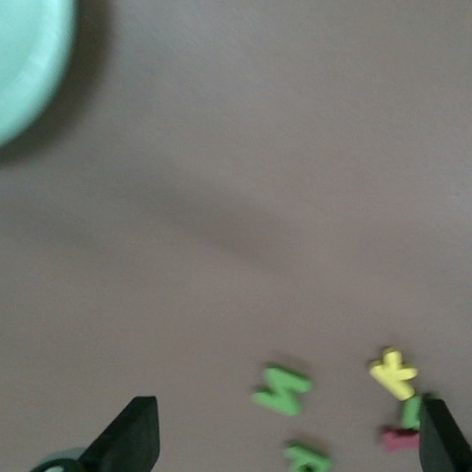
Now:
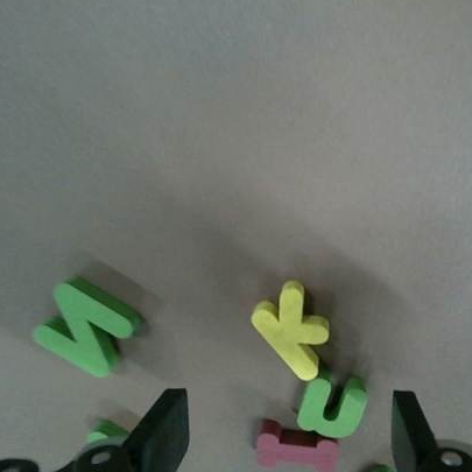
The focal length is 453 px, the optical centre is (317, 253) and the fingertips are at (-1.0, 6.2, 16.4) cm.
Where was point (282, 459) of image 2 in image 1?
[397, 446]
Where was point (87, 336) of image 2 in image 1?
[283, 394]
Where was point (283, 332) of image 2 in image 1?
[388, 376]
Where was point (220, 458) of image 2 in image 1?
[361, 452]
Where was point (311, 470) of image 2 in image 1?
[413, 451]
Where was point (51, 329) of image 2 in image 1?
[263, 393]
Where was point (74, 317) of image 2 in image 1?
[276, 385]
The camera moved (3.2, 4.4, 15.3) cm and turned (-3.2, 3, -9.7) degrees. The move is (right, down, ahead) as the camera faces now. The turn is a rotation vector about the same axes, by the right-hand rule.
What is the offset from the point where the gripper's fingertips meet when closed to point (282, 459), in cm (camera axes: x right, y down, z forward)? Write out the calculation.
Match in image 1: (397, 446)
Lens distortion: small
With the camera's turn undone = (397, 446) rotated by (3.2, -3, 9.7) degrees = (341, 424)
Parallax in x = 341 − 282 = 59 px
Pixels from centre = 341 − 317 = 24 px
Depth = (focal length × move right − pixels from centre × move ahead) / parallax = (453 × 3.2 − 24 × 15.3) / 59 = (1449.6 − 367.2) / 59 = 1082.4 / 59 = 18.3 cm
Right of the camera = (x − centre x) × depth / focal length = (282 − 317) × 18.3 / 453 = -1.4 cm
Down from the camera = (y − centre y) × depth / focal length = (459 − 253) × 18.3 / 453 = 8.3 cm
Offset = (right, down, depth) − fingertips = (-1.4, 8.3, 18.3) − (-1.0, 6.2, 16.4) = (-0.4, 2.1, 1.9) cm
Is that point where the fingertips would close? no
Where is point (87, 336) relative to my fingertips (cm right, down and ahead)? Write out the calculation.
Match in image 1: (283, 394)
Lens distortion: small
With the camera's turn undone = (283, 394) rotated by (3.2, -3, 9.7) degrees = (239, 358)
Parallax in x = 239 − 87 = 152 px
Pixels from centre = 239 − 317 = -78 px
Depth = (focal length × move right − pixels from centre × move ahead) / parallax = (453 × 3.2 − (-78) × 15.3) / 152 = (1449.6 − (-1193.4)) / 152 = 2643 / 152 = 17.4 cm
Right of the camera = (x − centre x) × depth / focal length = (87 − 317) × 17.4 / 453 = -8.8 cm
Down from the camera = (y − centre y) × depth / focal length = (336 − 253) × 17.4 / 453 = 3.2 cm
Offset = (right, down, depth) − fingertips = (-8.8, 3.2, 17.4) − (-1.0, 6.2, 16.4) = (-7.8, -3.0, 1.0) cm
Is that point where the fingertips would close? no
